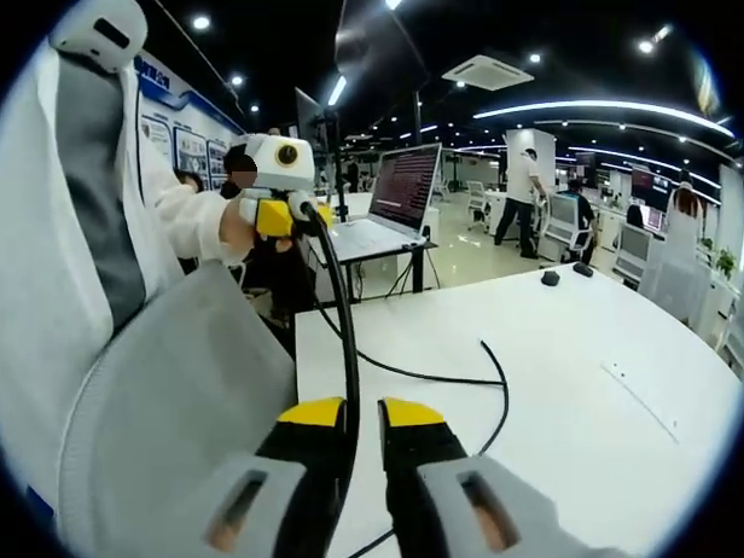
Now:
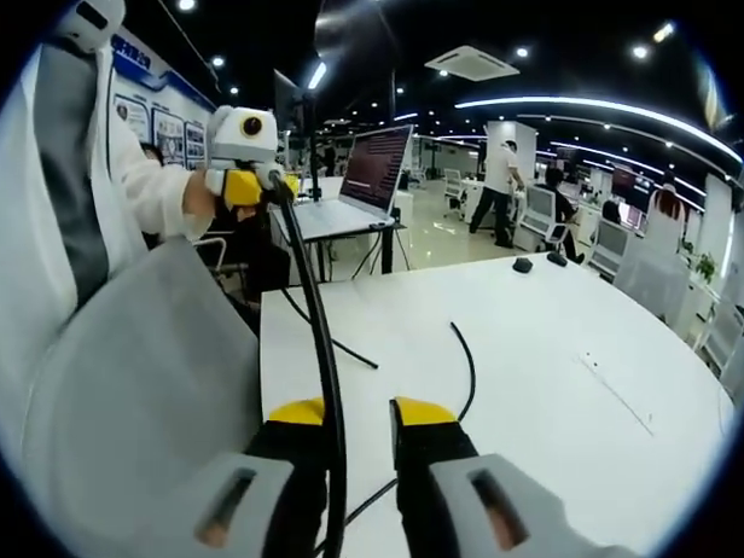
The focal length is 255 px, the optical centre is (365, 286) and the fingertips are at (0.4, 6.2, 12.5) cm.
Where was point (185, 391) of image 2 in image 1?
[223, 413]
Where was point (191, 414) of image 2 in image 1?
[228, 435]
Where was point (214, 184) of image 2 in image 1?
[247, 213]
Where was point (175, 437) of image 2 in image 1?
[212, 458]
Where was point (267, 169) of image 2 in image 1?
[300, 200]
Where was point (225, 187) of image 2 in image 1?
[257, 217]
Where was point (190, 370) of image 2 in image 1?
[227, 392]
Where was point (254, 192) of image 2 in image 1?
[285, 223]
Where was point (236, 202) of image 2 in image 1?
[269, 233]
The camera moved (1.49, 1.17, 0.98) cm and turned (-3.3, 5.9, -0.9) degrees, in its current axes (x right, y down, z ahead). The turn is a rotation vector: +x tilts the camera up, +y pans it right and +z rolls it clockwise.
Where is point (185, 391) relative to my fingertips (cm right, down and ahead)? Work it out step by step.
Same point in image 1: (223, 413)
Lens distortion: too large to triangulate
Estimated depth: about 23.2 cm
Right of the camera: about -21.8 cm
Down from the camera: about 12.8 cm
From the fingertips = (right, down, depth) - fingertips = (-21.8, 12.8, 23.2) - (0.4, 6.2, 12.5) = (-22.2, 6.6, 10.7) cm
If I closed now, would that point be between the fingertips? no
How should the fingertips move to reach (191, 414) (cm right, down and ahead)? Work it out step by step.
Same point in image 1: (228, 435)
Lens distortion: too large to triangulate
Estimated depth: about 22.3 cm
Right of the camera: about -20.8 cm
Down from the camera: about 15.4 cm
From the fingertips = (right, down, depth) - fingertips = (-20.8, 15.4, 22.3) - (0.4, 6.2, 12.5) = (-21.2, 9.2, 9.8) cm
If I closed now, would that point be between the fingertips? no
